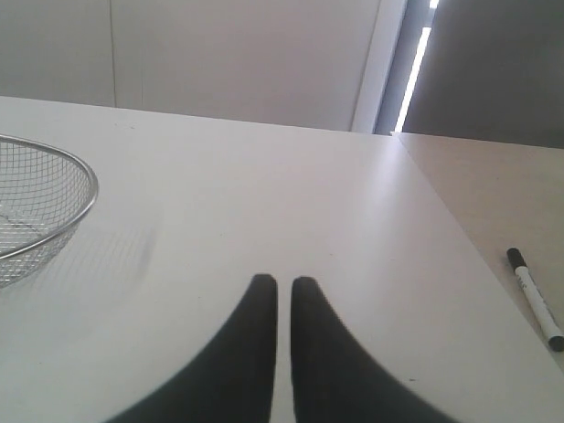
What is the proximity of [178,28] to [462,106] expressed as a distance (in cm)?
66.6

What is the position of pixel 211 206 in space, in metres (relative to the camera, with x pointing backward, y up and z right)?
(-0.502, 0.006, -0.078)

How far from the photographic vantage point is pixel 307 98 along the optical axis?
43.10 inches

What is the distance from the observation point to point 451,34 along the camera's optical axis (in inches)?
37.34

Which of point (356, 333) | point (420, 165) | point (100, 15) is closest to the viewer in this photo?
point (356, 333)

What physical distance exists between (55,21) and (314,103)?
2.001 ft

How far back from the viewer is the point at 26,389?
295 millimetres

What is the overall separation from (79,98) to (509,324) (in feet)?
3.373

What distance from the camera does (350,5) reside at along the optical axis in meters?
0.987

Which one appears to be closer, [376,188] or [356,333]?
[356,333]

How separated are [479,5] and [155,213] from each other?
31.92 inches

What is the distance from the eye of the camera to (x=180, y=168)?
57.2 cm

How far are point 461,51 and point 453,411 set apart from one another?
0.848m

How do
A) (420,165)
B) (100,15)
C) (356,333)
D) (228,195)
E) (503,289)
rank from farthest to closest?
(100,15), (420,165), (228,195), (503,289), (356,333)

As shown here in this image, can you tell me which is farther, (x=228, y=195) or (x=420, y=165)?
(x=420, y=165)

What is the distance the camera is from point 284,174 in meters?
0.588

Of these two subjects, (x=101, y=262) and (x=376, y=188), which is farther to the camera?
(x=376, y=188)

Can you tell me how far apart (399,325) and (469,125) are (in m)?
0.797

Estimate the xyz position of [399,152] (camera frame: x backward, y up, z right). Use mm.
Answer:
(-707, 94, 184)

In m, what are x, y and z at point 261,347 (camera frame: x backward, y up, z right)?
(-0.083, -0.025, -0.004)

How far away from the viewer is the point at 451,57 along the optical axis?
97.0 centimetres

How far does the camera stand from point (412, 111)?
1.045 meters

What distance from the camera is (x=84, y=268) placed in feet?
1.301
